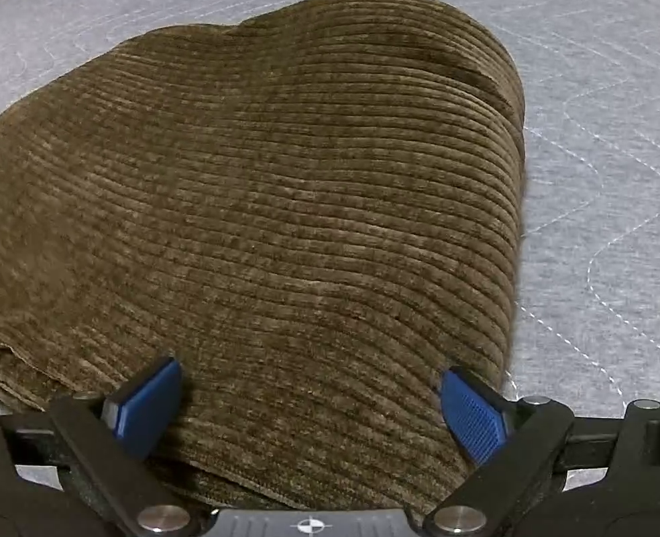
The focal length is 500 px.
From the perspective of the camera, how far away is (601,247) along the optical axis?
0.844 ft

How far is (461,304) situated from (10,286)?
0.182 metres

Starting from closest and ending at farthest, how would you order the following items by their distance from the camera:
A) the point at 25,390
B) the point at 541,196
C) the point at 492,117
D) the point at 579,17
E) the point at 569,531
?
the point at 569,531 → the point at 25,390 → the point at 492,117 → the point at 541,196 → the point at 579,17

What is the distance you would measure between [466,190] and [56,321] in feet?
0.534

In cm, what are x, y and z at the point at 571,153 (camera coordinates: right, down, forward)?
(16.5, -7.7, 30.6)

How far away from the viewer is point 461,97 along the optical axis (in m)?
0.220

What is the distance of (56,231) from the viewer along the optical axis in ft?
0.641

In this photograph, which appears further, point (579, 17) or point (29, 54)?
point (29, 54)

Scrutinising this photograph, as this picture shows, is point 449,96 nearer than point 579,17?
Yes

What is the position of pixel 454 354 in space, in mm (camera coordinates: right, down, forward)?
(41, 28, 161)

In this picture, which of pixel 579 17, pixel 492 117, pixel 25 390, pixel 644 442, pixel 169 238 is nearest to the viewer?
pixel 644 442

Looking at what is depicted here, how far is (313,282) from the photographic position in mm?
165

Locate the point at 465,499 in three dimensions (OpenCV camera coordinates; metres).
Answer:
(0.019, 0.032, 0.063)

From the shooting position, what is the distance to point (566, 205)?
279 millimetres

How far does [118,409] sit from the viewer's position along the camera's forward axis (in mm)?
92

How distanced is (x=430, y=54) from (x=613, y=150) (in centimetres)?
16.6

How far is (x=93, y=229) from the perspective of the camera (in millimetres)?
193

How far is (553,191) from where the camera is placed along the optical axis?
0.941 feet

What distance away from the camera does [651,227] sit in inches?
10.29

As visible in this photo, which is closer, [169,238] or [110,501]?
[110,501]

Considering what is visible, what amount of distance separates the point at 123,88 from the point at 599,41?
0.422 metres

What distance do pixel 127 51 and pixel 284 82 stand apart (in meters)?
0.103

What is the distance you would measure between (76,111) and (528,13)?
17.15 inches
